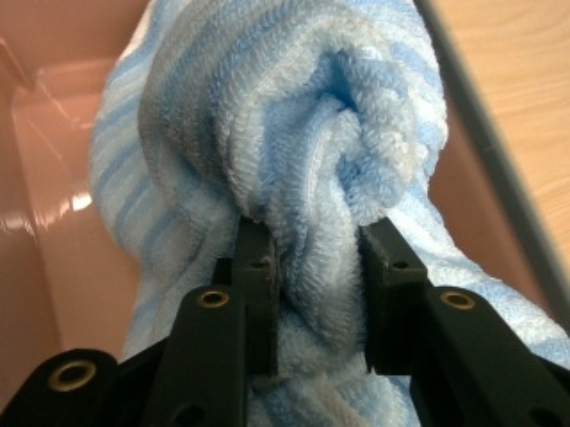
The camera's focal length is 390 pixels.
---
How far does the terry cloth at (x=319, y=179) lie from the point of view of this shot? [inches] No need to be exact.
3 inches

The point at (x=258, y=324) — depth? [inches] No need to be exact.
3 inches

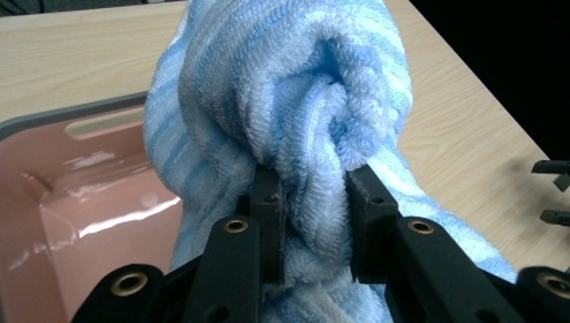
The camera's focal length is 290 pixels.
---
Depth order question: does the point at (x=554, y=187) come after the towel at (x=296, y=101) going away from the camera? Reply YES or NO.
YES

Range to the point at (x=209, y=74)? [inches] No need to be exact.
4 inches

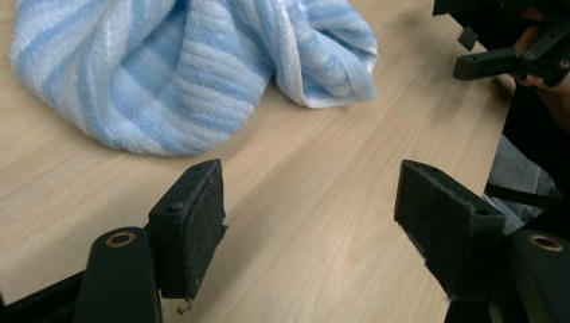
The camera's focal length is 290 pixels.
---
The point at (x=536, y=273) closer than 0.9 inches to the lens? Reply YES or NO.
NO

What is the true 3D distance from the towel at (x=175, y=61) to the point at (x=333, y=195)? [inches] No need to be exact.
5 inches

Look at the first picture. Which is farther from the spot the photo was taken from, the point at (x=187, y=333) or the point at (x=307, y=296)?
the point at (x=307, y=296)

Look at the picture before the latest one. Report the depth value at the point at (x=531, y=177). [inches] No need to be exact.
19 inches

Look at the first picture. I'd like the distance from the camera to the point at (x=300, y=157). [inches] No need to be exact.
3 inches

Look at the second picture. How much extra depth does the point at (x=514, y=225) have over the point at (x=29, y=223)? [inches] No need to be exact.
7 inches

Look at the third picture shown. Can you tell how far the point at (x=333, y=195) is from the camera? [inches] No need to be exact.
7 inches

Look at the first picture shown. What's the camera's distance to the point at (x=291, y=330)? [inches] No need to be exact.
3 inches

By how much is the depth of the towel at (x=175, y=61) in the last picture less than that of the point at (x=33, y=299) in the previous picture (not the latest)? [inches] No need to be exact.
2 inches

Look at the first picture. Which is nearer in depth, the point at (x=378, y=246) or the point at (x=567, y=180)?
the point at (x=378, y=246)

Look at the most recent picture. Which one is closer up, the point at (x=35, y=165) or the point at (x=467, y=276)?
the point at (x=467, y=276)

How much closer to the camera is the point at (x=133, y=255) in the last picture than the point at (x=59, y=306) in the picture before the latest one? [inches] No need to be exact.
7 inches

